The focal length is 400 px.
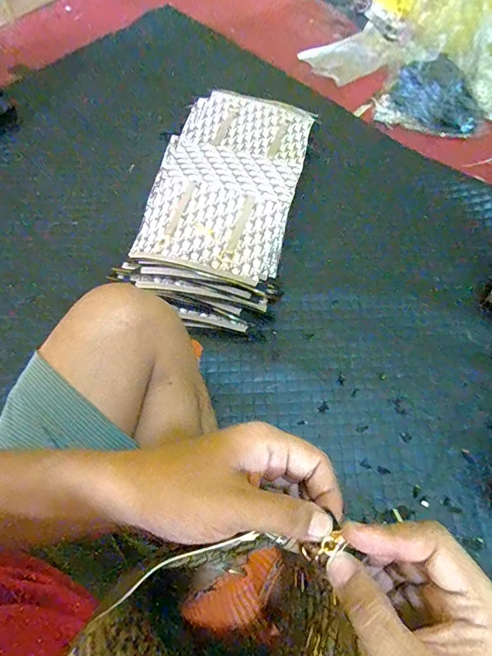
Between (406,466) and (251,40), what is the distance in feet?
3.497

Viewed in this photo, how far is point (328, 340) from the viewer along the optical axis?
670 millimetres

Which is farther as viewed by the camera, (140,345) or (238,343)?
(238,343)

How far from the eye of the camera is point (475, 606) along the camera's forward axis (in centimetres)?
19.1

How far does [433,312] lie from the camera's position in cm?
70.6

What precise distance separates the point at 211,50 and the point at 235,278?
21.38 inches

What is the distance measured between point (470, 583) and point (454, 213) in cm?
79.7

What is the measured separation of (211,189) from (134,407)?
43.6 centimetres

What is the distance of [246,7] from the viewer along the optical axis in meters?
1.163

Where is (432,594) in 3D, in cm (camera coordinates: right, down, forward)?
(9.8, 14.0, 21.1)

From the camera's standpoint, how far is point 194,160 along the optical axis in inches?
28.78

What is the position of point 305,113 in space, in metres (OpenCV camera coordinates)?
(0.126, -0.451, 0.848)

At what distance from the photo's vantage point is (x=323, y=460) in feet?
0.821

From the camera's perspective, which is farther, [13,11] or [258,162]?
[13,11]

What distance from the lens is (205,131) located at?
31.66 inches

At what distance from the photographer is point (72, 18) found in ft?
3.786

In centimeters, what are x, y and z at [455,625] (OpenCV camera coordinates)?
(10.1, 14.3, 19.3)

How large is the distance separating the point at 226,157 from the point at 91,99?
31.3cm

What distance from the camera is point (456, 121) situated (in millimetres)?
931

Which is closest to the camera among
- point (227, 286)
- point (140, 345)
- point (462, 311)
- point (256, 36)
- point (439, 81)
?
point (140, 345)

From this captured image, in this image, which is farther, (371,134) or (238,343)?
(371,134)

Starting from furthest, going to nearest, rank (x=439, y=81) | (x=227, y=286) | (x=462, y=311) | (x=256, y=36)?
1. (x=256, y=36)
2. (x=439, y=81)
3. (x=462, y=311)
4. (x=227, y=286)

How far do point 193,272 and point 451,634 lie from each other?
53.4 centimetres
